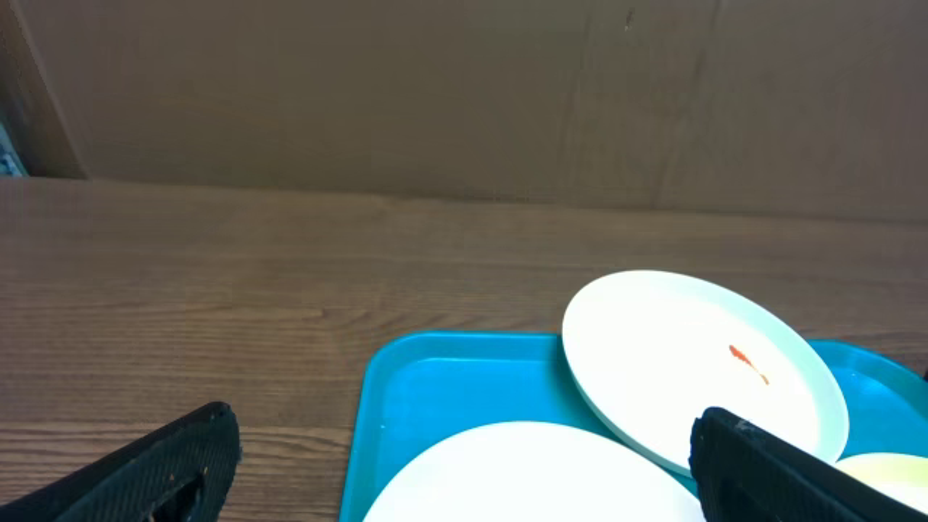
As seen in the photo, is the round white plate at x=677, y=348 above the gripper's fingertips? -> Yes.
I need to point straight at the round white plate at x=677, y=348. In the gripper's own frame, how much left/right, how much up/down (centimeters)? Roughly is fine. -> 16 centimetres right; 15 centimetres down.
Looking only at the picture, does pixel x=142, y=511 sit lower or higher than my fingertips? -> Lower.
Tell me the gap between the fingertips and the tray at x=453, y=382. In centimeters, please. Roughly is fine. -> 24 centimetres.
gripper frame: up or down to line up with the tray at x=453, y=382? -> Down.
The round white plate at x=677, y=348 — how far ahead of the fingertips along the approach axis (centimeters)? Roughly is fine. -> 22 centimetres.
